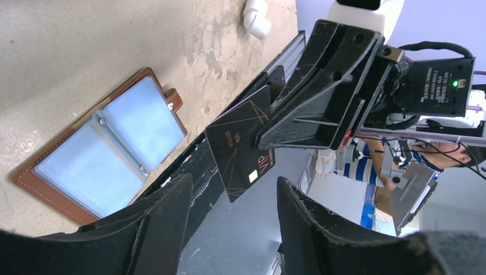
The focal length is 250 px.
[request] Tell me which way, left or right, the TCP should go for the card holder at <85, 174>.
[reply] Left
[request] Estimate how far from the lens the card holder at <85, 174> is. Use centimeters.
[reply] 22.5 centimeters
